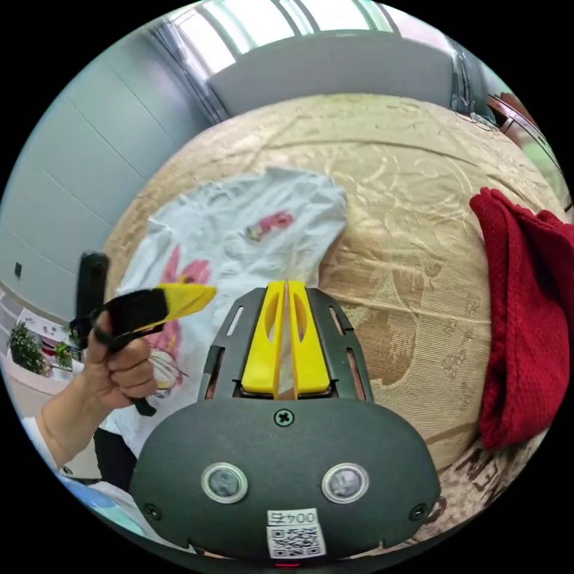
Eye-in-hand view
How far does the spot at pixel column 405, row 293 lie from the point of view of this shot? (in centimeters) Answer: Somewhere near 15.8 cm.
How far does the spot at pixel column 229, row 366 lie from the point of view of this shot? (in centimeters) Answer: Somewhere near 6.5 cm.
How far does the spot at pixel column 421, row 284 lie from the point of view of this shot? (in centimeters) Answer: Somewhere near 15.4 cm.
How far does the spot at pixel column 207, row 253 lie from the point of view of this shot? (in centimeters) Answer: Somewhere near 26.3 cm.
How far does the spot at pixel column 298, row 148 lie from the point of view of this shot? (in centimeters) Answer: Somewhere near 32.6 cm.
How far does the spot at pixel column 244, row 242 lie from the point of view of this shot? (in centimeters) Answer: Somewhere near 24.0 cm.
